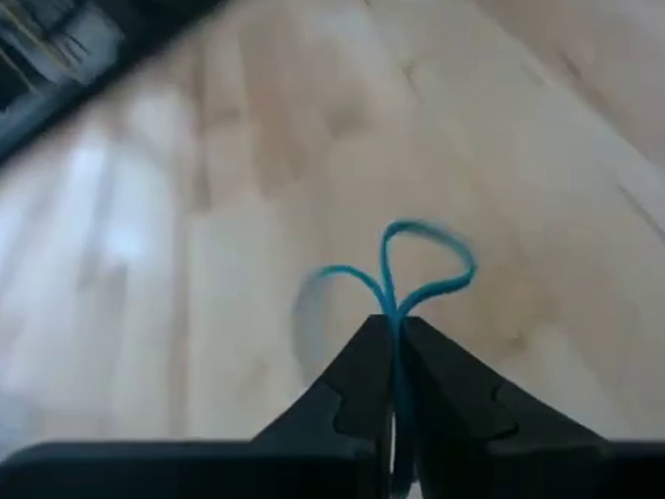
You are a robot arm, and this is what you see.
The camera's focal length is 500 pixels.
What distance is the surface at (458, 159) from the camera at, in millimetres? About 185 mm.
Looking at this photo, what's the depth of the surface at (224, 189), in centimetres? It's roughly 26.1 cm from the lens.
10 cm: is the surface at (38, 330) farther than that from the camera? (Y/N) Y.
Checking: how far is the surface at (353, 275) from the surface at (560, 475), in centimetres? Looks like 14.1 cm.
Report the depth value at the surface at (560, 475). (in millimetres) I'd estimate 40 mm.
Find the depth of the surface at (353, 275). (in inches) It's about 7.1 in away.
